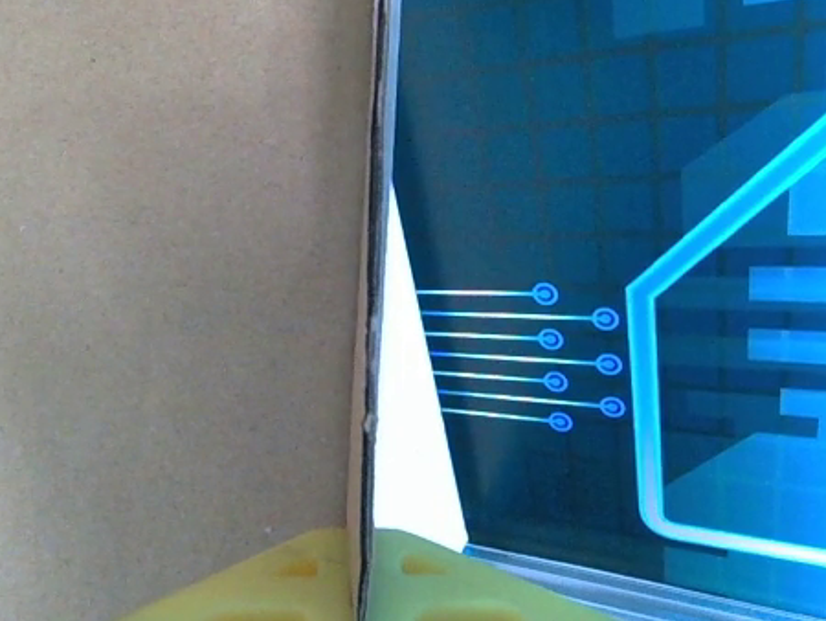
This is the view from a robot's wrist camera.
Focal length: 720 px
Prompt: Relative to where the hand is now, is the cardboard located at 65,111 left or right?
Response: left

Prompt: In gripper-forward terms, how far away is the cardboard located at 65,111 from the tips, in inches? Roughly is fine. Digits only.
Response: 4

